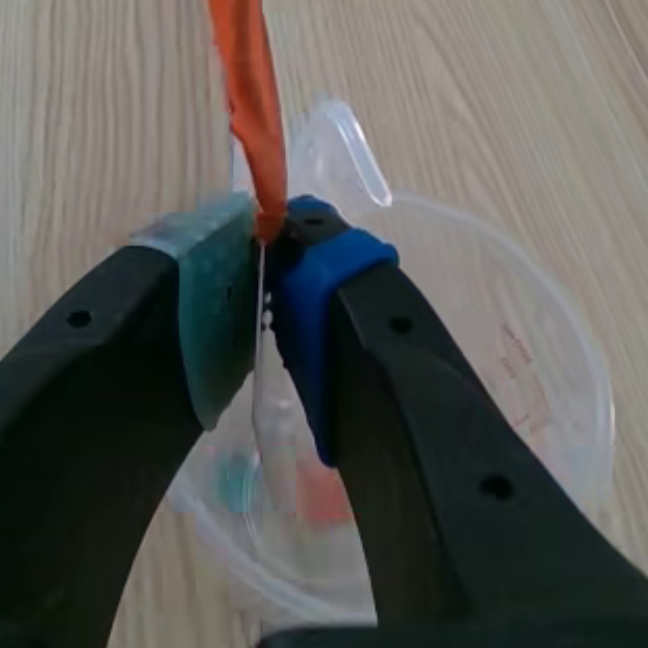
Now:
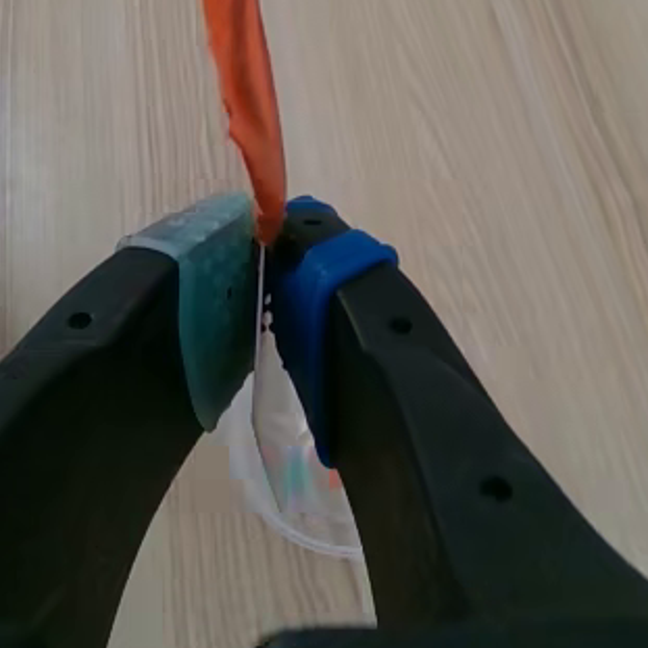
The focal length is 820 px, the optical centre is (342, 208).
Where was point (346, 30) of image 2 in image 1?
out of view
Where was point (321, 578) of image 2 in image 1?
out of view
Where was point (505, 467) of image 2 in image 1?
on the gripper
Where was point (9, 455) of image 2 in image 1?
on the gripper
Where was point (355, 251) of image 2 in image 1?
on the gripper
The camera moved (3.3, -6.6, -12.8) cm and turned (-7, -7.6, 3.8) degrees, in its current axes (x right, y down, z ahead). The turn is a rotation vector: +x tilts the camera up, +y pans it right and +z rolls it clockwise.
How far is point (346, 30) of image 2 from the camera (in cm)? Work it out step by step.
Match in image 1: out of view, so can't triangulate
Estimated depth ≈ 49.4 cm
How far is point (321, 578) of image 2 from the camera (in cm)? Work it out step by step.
Match in image 1: out of view, so can't triangulate
Estimated depth ≈ 35.3 cm
